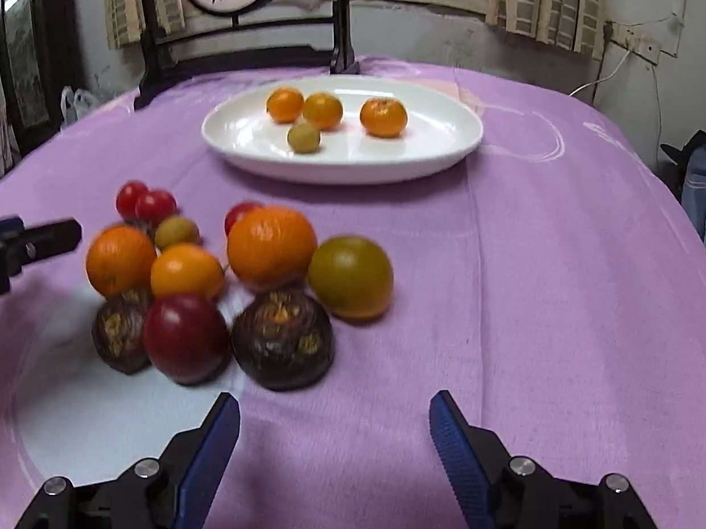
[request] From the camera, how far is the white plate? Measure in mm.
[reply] 210
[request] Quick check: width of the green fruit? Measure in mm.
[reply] 39
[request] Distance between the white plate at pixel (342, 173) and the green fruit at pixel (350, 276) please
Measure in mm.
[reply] 93
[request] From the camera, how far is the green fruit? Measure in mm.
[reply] 150
